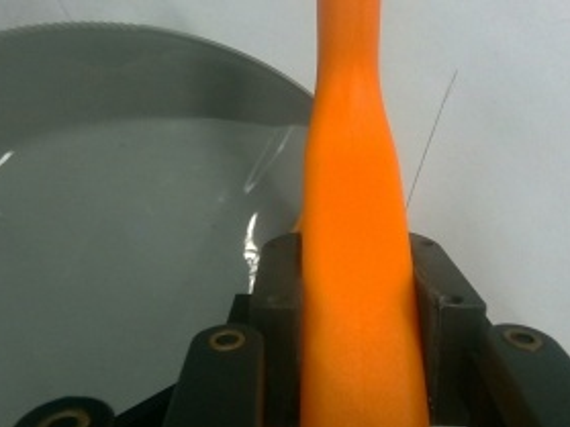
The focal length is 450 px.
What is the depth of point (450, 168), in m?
0.18
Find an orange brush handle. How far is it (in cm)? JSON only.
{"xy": [364, 411], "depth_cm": 7.4}
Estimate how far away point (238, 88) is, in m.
0.20
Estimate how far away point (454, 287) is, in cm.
8.1
